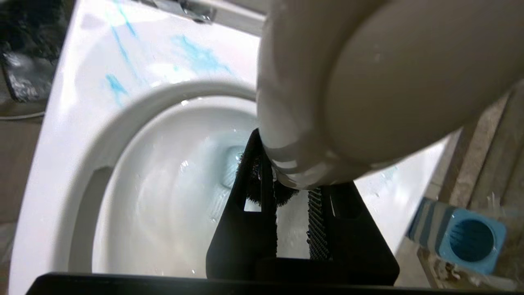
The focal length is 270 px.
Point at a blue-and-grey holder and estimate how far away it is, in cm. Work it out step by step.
Location: (463, 236)
Endpoints: (447, 260), (466, 209)
Size in the image = √((466 - 447)² + (260 - 209)²) = 54 px
True size ≈ 10.2 cm
Depth = focal length · true size / size in the image = 270 · 10.2 / 54 = 51.0 cm
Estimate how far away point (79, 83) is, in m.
0.260
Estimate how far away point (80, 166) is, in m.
0.264
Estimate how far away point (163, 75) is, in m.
0.258
